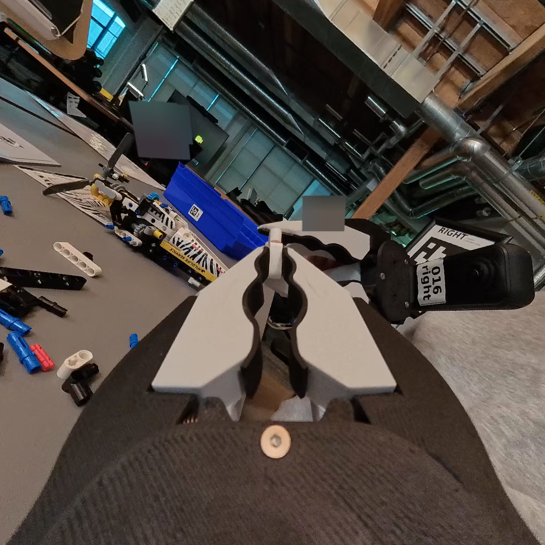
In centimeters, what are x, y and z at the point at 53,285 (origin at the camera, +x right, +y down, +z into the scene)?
(-14.6, 0.9, 17.1)

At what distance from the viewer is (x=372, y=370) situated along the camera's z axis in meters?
0.07

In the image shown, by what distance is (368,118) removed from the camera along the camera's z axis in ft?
12.71

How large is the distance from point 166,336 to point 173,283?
238 millimetres

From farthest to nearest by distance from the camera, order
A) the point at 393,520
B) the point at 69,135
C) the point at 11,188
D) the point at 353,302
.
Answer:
1. the point at 69,135
2. the point at 11,188
3. the point at 353,302
4. the point at 393,520

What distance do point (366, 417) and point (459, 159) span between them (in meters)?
3.07

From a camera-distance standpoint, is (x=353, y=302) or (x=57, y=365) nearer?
(x=353, y=302)

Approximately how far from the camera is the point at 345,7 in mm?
2230

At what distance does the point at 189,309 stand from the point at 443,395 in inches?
3.14

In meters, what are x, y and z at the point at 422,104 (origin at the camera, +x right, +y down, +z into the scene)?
(1.453, -1.622, 2.360)

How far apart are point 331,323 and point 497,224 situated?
3820 mm

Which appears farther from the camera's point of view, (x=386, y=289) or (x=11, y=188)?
(x=11, y=188)

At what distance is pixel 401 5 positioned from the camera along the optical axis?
2.51 meters

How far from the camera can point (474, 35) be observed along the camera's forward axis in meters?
2.31

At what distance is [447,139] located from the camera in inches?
97.50

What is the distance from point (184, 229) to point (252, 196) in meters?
2.15

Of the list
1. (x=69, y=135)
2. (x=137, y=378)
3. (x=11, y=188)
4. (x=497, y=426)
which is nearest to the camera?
(x=137, y=378)

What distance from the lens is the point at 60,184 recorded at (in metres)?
0.28

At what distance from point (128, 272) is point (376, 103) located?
3.33 metres

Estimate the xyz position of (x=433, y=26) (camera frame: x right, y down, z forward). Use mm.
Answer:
(1467, -2234, 2220)

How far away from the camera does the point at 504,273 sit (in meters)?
0.16

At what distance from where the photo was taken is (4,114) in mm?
384

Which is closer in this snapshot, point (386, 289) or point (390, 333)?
point (390, 333)
